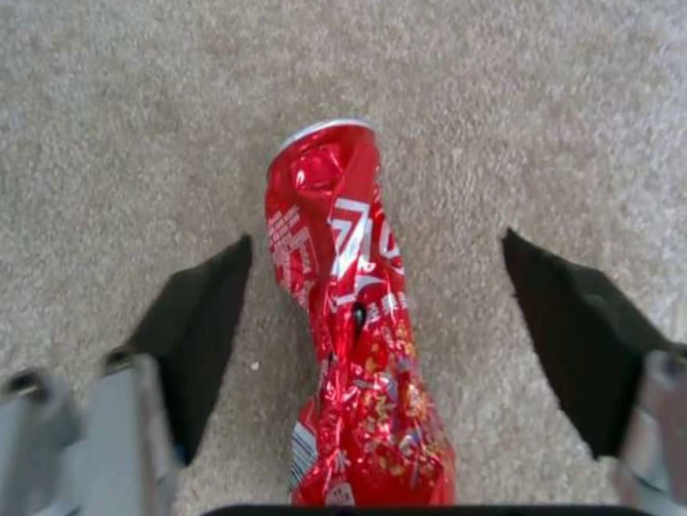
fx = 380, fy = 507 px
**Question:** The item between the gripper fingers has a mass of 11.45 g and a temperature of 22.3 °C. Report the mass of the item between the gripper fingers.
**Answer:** 11.45 g

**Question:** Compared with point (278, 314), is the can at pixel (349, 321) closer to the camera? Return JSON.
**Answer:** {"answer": true}

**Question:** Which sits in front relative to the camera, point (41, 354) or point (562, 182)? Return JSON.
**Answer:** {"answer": "point (41, 354)"}

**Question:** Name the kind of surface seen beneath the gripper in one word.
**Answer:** carpet

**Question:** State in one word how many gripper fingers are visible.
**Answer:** two

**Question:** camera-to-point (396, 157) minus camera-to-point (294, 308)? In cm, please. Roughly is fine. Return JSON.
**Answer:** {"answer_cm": 3}

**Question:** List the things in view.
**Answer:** crushed red can, two gripper fingers, speckled floor

